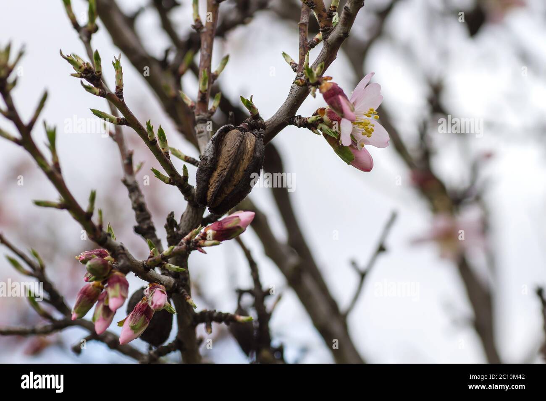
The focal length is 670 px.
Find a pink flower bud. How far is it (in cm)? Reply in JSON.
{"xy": [229, 226], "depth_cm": 22.0}
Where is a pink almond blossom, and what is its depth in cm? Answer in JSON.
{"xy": [358, 121], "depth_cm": 24.7}
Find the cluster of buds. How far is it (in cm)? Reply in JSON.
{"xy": [96, 288], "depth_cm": 21.3}
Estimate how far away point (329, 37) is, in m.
0.231
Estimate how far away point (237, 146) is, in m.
0.231
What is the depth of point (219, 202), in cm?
23.3
